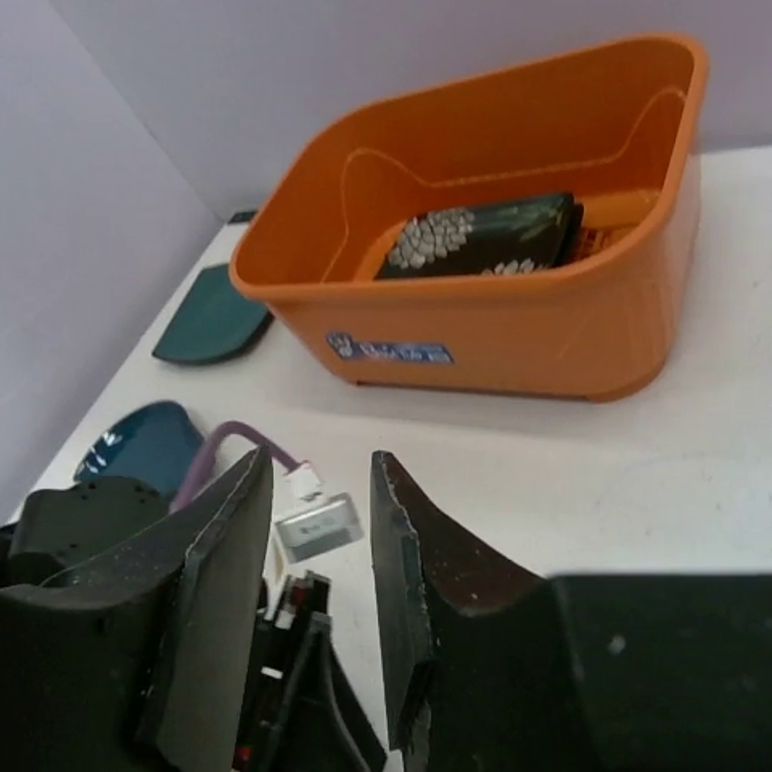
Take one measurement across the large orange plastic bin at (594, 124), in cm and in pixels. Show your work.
Real span: about 29.3 cm
Edge pixels: (454, 387), (477, 78)
Span in the image = sqrt((477 - 454)^2 + (387 - 78)^2) = 310 px
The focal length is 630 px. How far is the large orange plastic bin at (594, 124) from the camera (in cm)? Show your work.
Distance = focal length * real span / span in the image = 630 * 29.3 / 310 = 59.5 cm
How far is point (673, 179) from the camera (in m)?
0.37
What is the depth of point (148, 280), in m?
0.99
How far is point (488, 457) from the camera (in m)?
0.53
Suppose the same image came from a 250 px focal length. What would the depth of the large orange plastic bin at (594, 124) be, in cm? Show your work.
Distance = focal length * real span / span in the image = 250 * 29.3 / 310 = 23.6 cm
